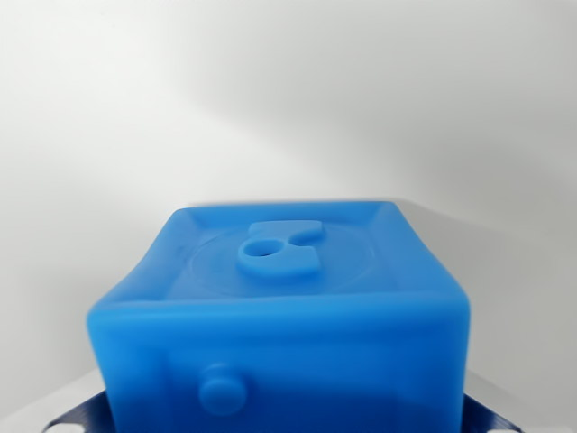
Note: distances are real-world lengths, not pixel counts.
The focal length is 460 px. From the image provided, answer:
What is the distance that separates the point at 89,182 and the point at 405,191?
0.257 ft

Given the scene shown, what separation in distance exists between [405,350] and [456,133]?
0.061 meters

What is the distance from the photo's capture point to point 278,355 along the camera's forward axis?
0.068 meters

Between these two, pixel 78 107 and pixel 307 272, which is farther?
pixel 78 107

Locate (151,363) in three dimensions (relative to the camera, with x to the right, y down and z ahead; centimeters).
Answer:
(-2.2, 2.2, 6.8)

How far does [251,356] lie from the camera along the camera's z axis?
68 millimetres

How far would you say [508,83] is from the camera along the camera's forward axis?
0.349 feet

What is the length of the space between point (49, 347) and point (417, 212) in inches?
4.18

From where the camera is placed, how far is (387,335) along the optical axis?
6.8 centimetres

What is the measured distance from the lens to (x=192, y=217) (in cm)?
10.3

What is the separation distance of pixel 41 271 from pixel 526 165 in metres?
0.126

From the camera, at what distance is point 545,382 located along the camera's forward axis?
130 mm

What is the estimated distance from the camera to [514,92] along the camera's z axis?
10.7cm

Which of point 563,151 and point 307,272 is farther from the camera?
point 563,151

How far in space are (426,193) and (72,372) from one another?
4.27 inches

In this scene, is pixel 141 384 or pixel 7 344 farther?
pixel 7 344

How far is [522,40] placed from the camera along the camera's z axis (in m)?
0.104

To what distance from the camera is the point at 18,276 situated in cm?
12.1

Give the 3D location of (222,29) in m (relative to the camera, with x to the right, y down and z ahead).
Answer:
(-0.016, -0.042, 0.103)

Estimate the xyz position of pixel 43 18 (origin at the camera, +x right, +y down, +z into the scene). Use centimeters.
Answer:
(-5.6, -4.5, 10.3)

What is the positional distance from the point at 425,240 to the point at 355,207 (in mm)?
23
